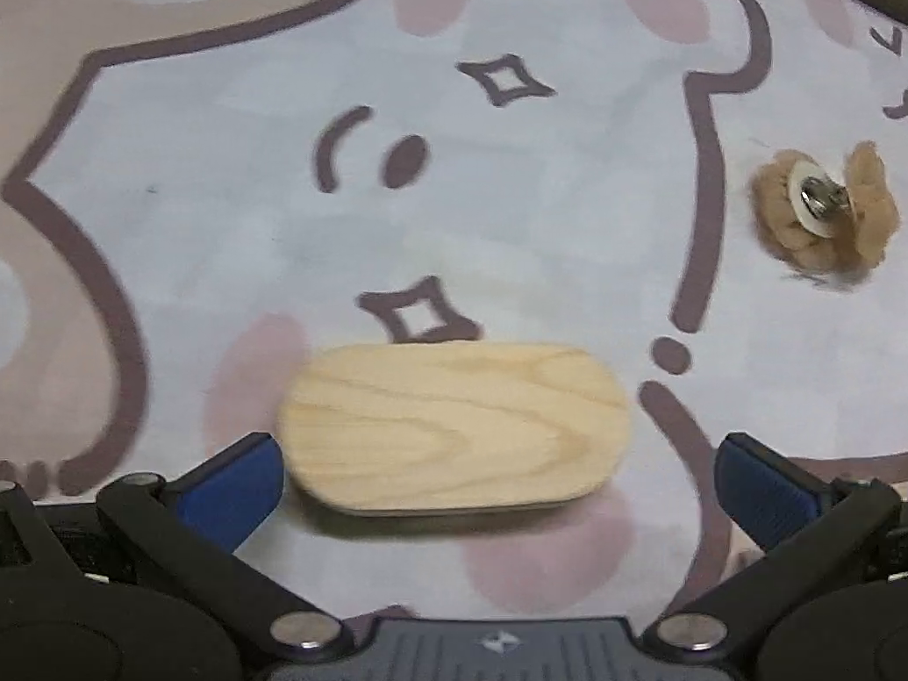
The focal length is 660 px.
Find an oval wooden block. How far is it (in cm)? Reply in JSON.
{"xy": [380, 428], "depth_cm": 16.3}
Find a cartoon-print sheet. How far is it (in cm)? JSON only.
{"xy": [303, 103], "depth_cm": 22.1}
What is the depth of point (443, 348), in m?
0.17
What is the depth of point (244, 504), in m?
0.12
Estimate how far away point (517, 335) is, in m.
0.20
